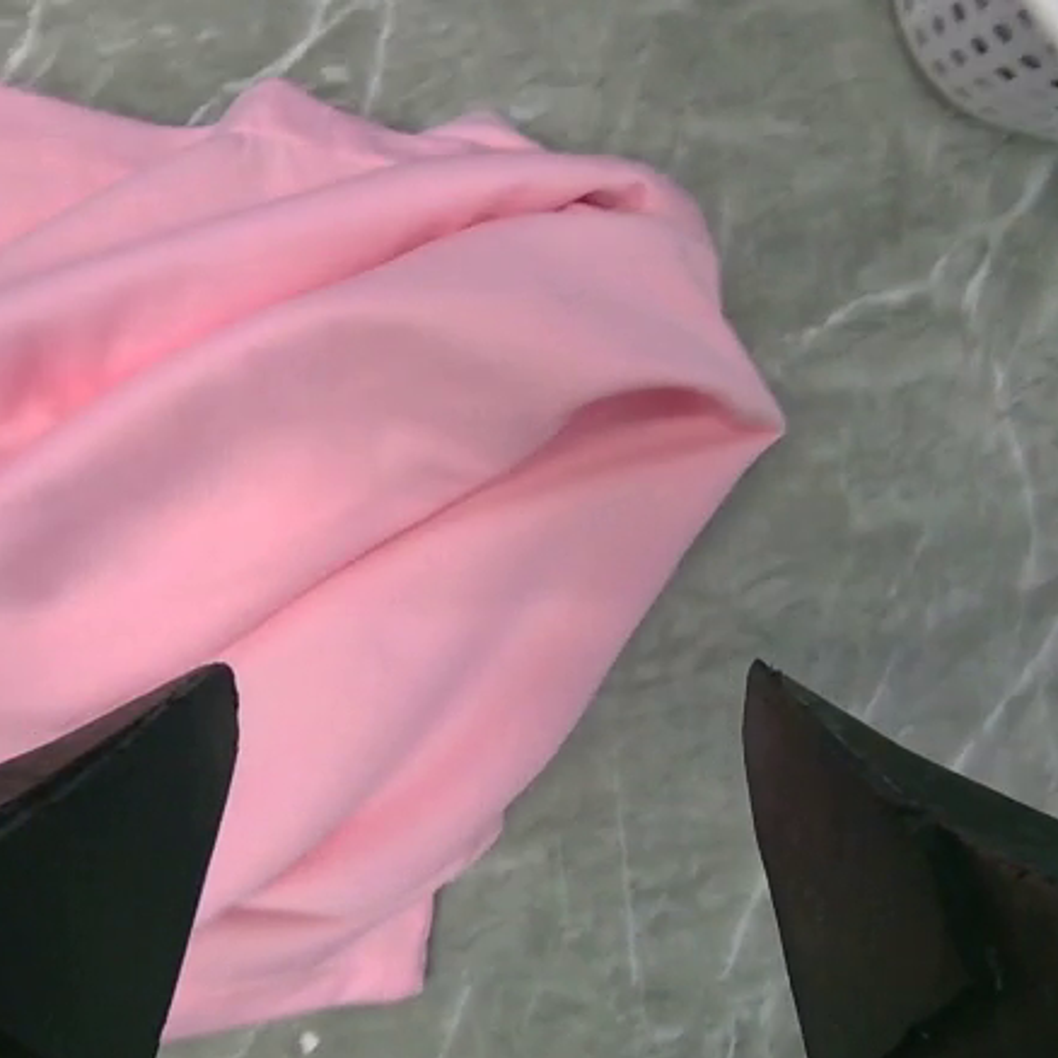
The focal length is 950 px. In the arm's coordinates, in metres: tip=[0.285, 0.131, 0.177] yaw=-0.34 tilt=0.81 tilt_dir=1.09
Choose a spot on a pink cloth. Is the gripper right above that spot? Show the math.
Pink cloth: at (358, 411)
Spot straight below the gripper: (441, 608)
Error right in the image ≈ -0.023 m
Error up in the image ≈ 0.055 m
Image right, in the arm's axes = (cos(yaw), sin(yaw)) = (cos(-0.34), sin(-0.34)) = (0.943, -0.333)
Image up, in the arm's axes = (-sin(yaw), cos(yaw)) = (0.333, 0.943)
Move = error right × image right + error up × image up = -0.023 × (0.943, -0.333) + 0.055 × (0.333, 0.943) = (-0.003, 0.060) m
Target = tip + move = (0.285, 0.131) + (-0.003, 0.060) = (0.282, 0.191) m
Distance to move = √((-0.003)² + 0.060²) = 0.060 m
Lined up (within 0.02 m)? 0.060 ≥ 0.02, so no
